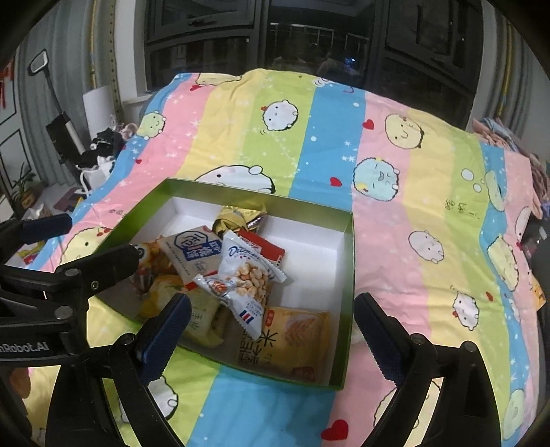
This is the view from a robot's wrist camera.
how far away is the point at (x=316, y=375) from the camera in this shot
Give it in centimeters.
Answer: Around 15.6 centimeters.
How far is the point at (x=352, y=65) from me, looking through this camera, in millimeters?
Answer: I'd estimate 761 millimeters.
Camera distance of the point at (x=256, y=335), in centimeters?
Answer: The camera is 16.7 centimeters from the point at (x=256, y=335).
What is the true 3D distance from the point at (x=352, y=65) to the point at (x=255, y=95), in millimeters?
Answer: It's about 787 millimeters.
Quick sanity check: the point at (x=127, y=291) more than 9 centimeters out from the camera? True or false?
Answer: True
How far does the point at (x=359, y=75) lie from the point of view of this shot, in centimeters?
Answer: Around 78.6 centimeters.
